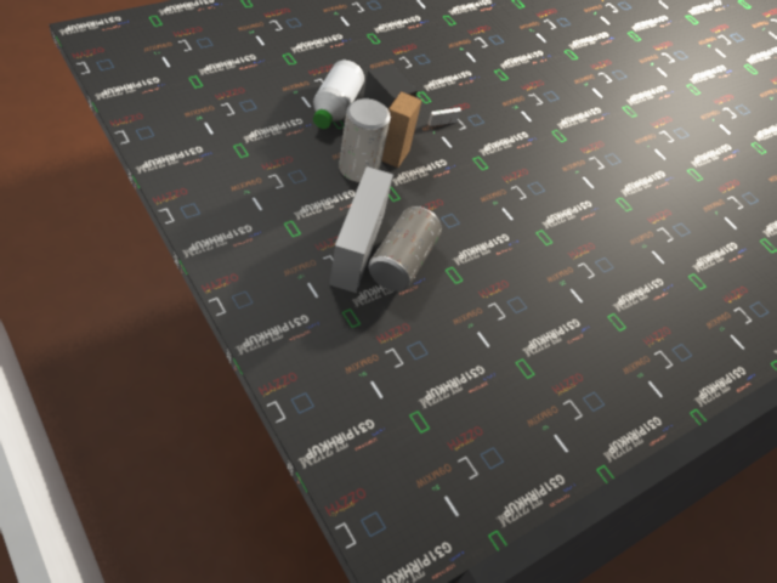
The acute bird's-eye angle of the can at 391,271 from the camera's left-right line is 64 degrees.
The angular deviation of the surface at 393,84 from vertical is 90 degrees.
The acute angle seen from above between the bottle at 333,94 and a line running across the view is 72 degrees.
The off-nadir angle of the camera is 37 degrees.
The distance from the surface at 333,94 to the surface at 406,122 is 15.2 centimeters.
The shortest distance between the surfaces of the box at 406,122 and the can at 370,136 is 0.9 centimeters.
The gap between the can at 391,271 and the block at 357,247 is 0.6 centimeters.
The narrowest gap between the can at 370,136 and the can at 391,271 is 10.3 centimeters.
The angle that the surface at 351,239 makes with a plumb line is 90 degrees.
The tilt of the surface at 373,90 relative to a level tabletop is 90 degrees.
